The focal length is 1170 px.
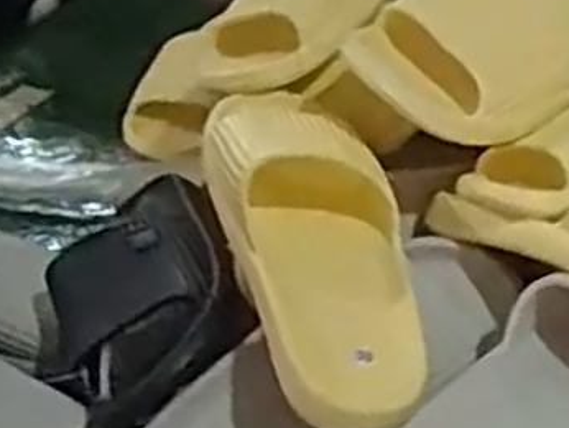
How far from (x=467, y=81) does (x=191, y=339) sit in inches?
8.76

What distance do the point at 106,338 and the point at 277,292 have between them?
112 mm

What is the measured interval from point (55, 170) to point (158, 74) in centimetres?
12.1

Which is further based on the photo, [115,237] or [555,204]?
[115,237]

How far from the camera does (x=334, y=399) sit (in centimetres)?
60.4

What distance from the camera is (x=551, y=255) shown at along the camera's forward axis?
2.106 ft

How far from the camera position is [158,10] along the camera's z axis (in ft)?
4.346

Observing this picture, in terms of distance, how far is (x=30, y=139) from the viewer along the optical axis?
3.132 ft

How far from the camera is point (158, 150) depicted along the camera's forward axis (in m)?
0.985

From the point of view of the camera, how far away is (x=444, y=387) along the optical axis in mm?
603

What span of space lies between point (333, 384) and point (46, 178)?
0.420m

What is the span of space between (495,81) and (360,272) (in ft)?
0.533

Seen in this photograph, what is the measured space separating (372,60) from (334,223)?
10.7cm

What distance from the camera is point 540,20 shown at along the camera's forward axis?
28.79 inches

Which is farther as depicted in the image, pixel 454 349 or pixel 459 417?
pixel 454 349

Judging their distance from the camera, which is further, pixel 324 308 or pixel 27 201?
pixel 27 201

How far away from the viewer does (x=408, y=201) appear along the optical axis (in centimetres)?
74.5

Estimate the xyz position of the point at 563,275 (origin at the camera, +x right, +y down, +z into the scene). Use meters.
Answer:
(0.150, 0.033, 0.627)

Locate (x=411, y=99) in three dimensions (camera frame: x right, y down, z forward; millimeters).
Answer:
(76, -68, 700)

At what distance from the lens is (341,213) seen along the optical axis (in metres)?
0.680

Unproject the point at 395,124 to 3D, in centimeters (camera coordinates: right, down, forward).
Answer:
(7.2, -5.8, 75.3)

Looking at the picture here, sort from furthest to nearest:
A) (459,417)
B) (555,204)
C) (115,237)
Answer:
(115,237)
(555,204)
(459,417)

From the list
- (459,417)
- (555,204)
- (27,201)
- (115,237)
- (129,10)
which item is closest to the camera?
(459,417)
